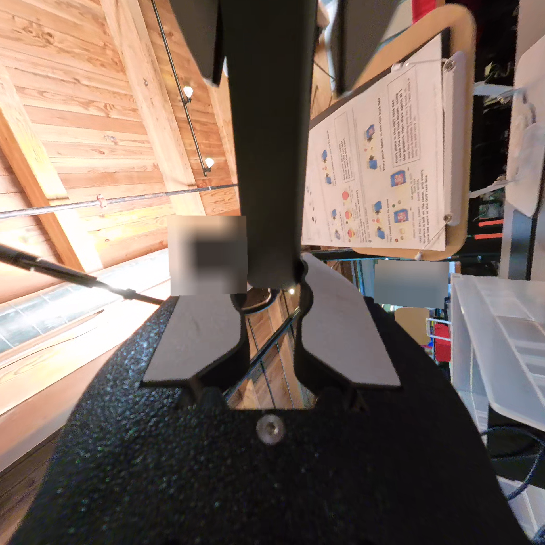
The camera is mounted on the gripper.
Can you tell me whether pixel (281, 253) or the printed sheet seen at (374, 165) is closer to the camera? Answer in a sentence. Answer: Of pixel (281, 253) and the printed sheet seen at (374, 165), nearest the camera position is pixel (281, 253).
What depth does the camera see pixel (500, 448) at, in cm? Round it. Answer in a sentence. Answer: Measured from the camera, pixel (500, 448) is 25 centimeters away.
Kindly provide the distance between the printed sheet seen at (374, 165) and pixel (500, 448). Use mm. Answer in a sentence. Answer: As the crow flies, the printed sheet seen at (374, 165) to pixel (500, 448) is 431 millimeters.
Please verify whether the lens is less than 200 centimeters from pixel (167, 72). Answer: no
